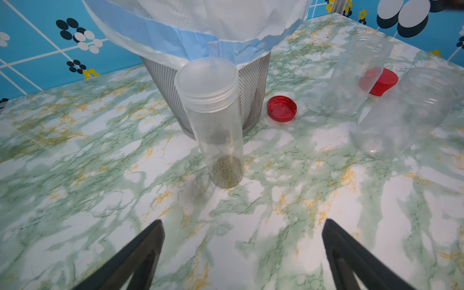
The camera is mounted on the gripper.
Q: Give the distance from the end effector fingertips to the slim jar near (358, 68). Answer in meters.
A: approximately 0.321 meters
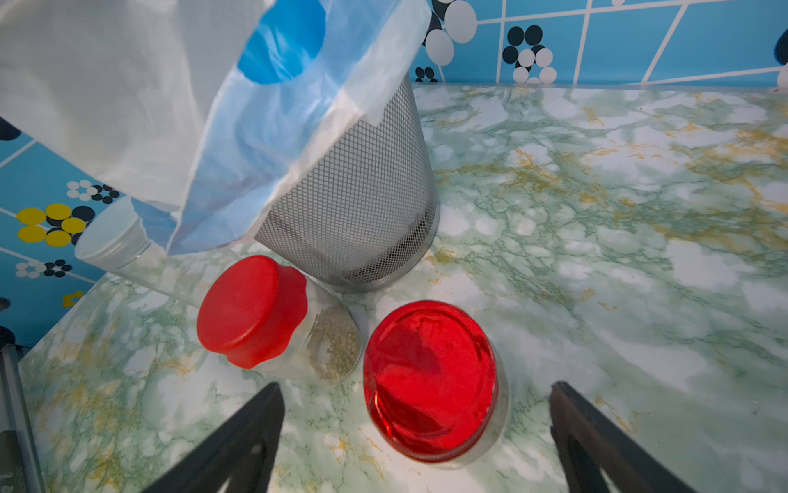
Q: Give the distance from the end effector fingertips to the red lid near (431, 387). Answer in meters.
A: approximately 0.034 meters
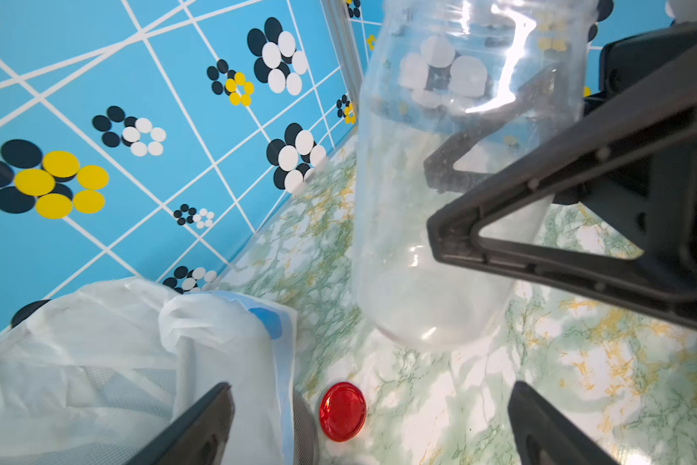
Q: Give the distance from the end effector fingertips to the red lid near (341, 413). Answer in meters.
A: approximately 0.339 meters
